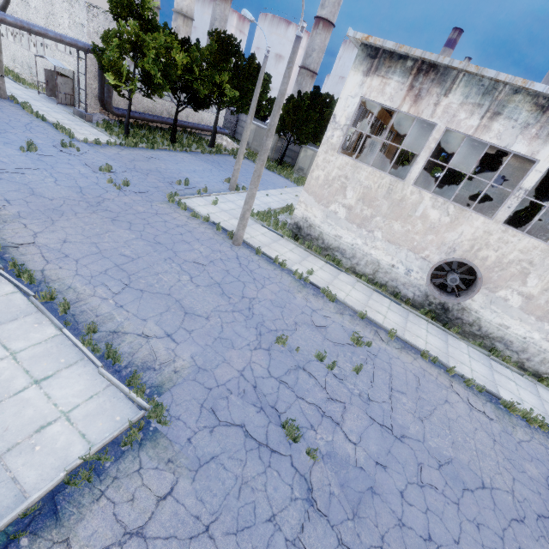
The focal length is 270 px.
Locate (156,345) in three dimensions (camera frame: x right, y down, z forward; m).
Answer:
(-3.22, 1.93, 7.48)

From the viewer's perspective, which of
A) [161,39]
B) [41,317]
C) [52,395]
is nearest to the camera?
[52,395]

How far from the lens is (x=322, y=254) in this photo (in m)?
16.5

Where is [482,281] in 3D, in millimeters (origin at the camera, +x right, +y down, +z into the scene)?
(9354, 328, 12344)

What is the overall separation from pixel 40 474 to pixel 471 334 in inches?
657

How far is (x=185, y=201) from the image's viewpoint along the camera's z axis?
1631cm

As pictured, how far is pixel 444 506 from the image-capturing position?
21.5ft

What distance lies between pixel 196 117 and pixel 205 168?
52.8 ft

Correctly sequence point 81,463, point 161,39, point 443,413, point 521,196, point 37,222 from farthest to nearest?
1. point 161,39
2. point 521,196
3. point 37,222
4. point 443,413
5. point 81,463

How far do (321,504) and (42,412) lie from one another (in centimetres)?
590

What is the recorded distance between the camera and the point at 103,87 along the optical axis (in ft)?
77.7

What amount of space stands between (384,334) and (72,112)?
1192 inches

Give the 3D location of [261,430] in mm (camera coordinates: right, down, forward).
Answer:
(-316, 3702, 6527)

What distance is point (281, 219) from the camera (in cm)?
1883

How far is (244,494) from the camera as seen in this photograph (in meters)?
5.41

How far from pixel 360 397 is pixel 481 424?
459 centimetres

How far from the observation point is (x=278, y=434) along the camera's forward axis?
659cm

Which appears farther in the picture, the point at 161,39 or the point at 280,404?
the point at 161,39

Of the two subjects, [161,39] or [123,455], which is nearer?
[123,455]

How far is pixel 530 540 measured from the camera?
21.5ft

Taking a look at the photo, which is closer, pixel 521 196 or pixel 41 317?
pixel 41 317

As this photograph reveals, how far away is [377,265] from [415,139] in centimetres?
1993

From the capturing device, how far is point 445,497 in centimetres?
674
